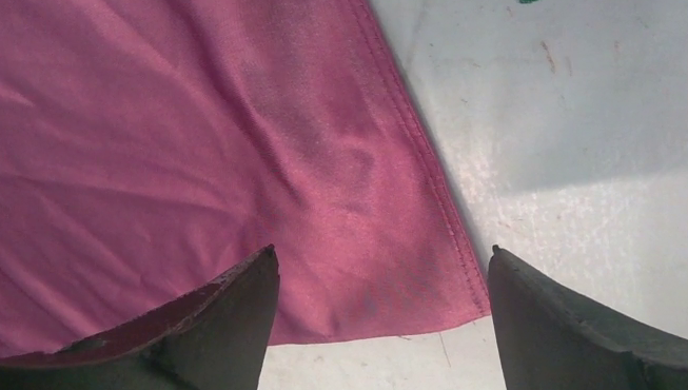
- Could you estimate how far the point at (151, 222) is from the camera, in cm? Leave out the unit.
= 23.9
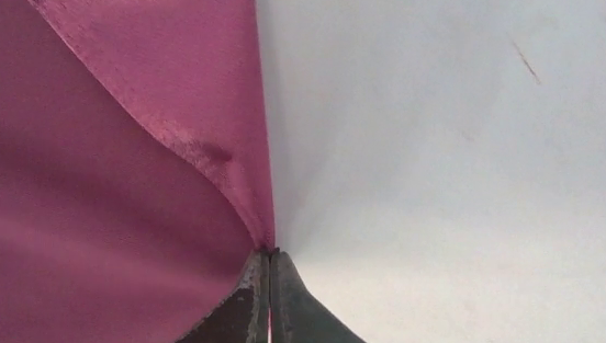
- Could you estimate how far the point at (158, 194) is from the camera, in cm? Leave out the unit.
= 13.8
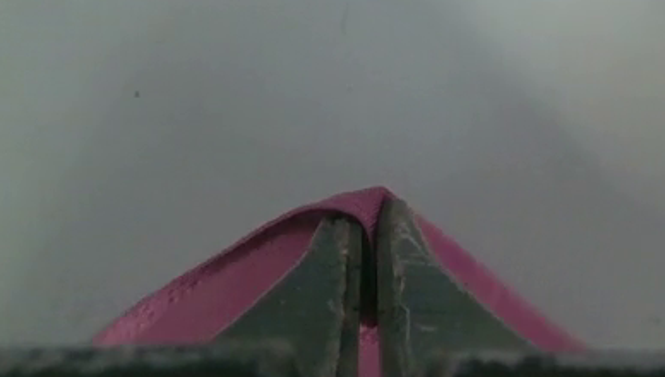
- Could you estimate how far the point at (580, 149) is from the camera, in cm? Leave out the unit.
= 48.4
